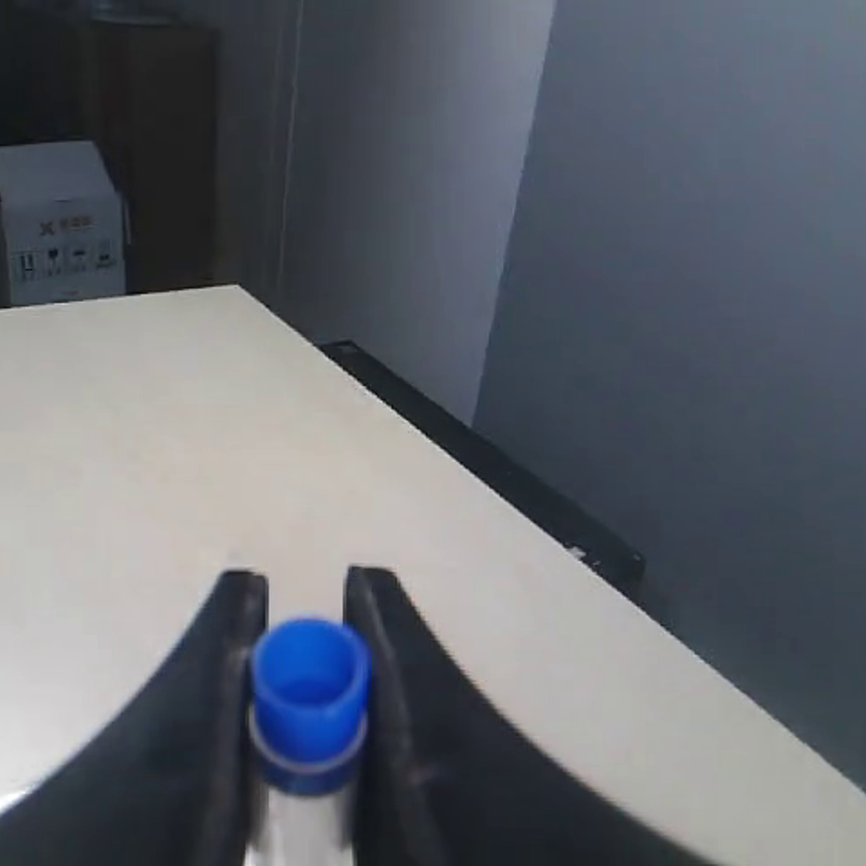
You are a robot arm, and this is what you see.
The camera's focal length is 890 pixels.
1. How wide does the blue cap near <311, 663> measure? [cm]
1.1 centimeters
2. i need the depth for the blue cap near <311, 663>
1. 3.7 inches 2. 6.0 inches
1
